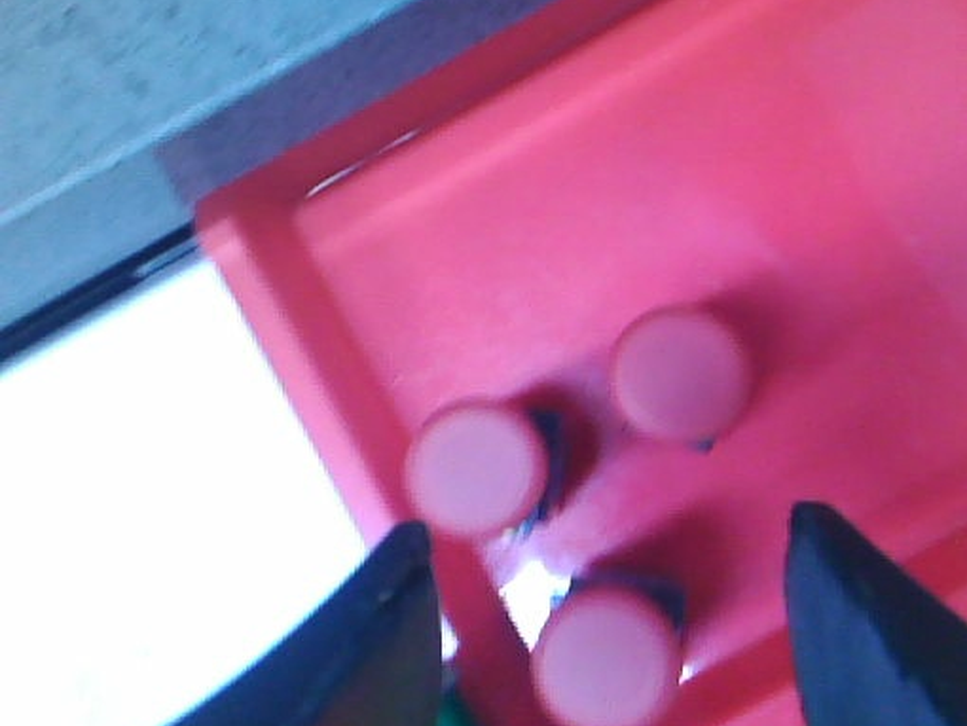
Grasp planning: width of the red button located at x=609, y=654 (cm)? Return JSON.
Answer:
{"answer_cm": 3.8}
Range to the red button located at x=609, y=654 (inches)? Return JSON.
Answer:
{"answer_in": 9.3}
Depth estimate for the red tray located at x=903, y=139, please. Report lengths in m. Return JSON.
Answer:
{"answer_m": 0.329}
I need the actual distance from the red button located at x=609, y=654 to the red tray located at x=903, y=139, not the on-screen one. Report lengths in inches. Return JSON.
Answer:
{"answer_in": 8.1}
